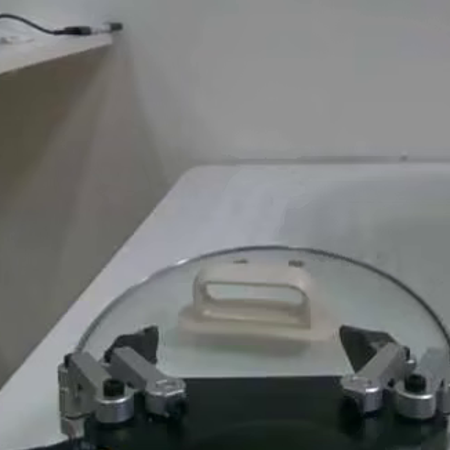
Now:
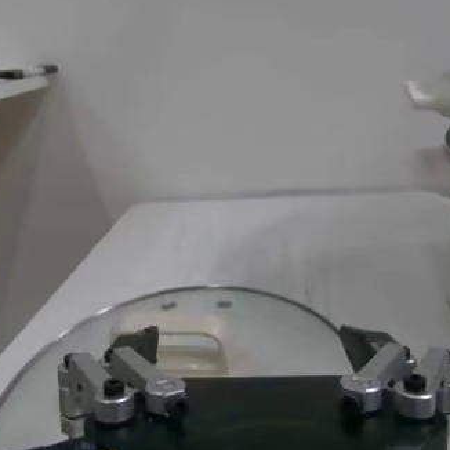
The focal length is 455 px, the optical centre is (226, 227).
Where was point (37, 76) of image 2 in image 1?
[103, 33]
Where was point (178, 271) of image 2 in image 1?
[243, 231]
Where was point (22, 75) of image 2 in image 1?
[89, 31]
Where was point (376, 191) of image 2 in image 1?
[443, 160]
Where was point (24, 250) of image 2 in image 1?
[81, 209]
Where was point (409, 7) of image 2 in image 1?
out of view
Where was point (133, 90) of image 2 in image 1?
[197, 49]
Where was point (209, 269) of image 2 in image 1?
[274, 231]
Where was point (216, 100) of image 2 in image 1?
[281, 61]
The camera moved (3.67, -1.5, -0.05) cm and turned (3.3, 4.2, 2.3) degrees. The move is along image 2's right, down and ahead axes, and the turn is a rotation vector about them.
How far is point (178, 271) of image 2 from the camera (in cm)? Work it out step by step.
Match in image 1: (243, 231)
Lens distortion: small
With the camera's turn undone = (243, 231) rotated by (-3.3, -4.2, -2.3) degrees = (210, 257)
Parallax in x = 210 − 178 = 32 px
Pixels from centre = 210 − 226 = -16 px
Depth = (focal length × move right − pixels from centre × move ahead) ÷ parallax = (455 × 3.67 − (-16) × (-0.05)) ÷ 32 = (1669.85 − 0.8) ÷ 32 = 1669.05 ÷ 32 = 52.2 cm
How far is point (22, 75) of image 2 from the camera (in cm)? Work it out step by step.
Match in image 1: (89, 31)
Lens distortion: small
With the camera's turn undone = (89, 31) rotated by (-3.3, -4.2, -2.3) degrees = (48, 63)
Parallax in x = 48 − 22 = 26 px
Pixels from centre = 48 − 226 = -178 px
Depth = (focal length × move right − pixels from centre × move ahead) ÷ parallax = (455 × 3.67 − (-178) × (-0.05)) ÷ 26 = (1669.85 − 8.9) ÷ 26 = 1660.95 ÷ 26 = 63.9 cm
